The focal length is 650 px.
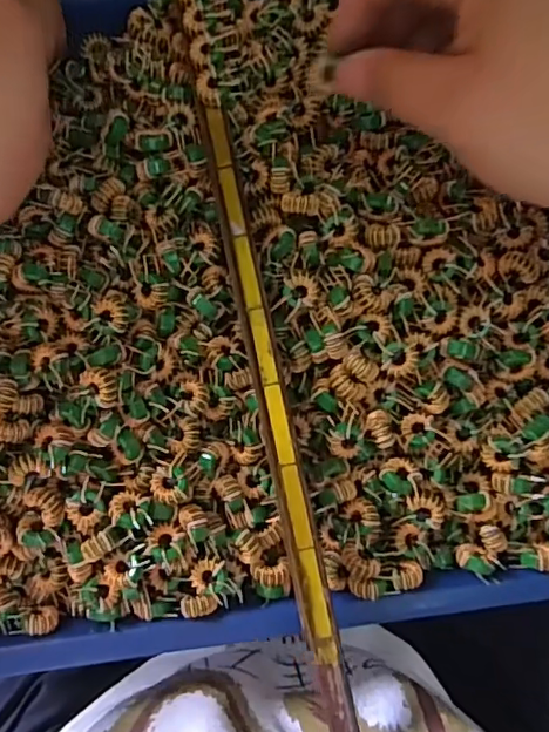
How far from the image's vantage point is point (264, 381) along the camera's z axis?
0.796 feet

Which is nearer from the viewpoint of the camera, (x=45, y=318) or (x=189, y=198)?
(x=45, y=318)

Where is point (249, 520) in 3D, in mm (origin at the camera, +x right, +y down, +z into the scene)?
(-11, 59, 246)

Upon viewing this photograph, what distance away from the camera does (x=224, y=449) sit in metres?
0.252

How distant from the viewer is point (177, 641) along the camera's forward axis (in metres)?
0.239

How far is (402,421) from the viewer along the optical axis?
0.260 m

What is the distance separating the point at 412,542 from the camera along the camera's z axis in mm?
258

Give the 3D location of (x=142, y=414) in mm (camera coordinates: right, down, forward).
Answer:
(-51, 19, 238)

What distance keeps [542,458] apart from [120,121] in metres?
0.221

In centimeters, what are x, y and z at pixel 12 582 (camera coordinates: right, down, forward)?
(-10.2, 8.4, 23.8)

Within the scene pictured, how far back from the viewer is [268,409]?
0.241m

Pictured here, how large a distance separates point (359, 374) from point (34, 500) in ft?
0.429

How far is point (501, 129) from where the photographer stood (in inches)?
7.89

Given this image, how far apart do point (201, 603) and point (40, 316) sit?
0.124 m

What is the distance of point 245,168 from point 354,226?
52mm

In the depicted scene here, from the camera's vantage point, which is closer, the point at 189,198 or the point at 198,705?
the point at 198,705

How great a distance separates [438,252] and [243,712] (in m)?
0.198

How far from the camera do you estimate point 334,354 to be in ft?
0.832

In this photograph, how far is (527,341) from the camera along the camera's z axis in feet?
0.886

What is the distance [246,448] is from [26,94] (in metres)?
0.148
